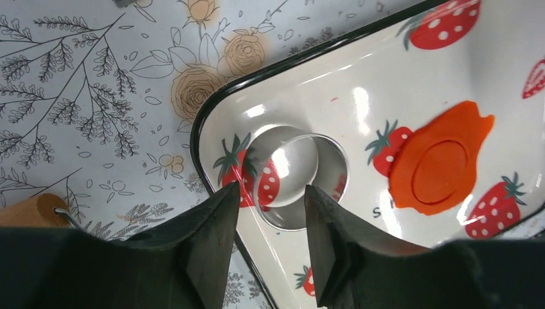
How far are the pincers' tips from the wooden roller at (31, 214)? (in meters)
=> Measured from the fingertips, the wooden roller at (31, 214) is 0.14 m away.
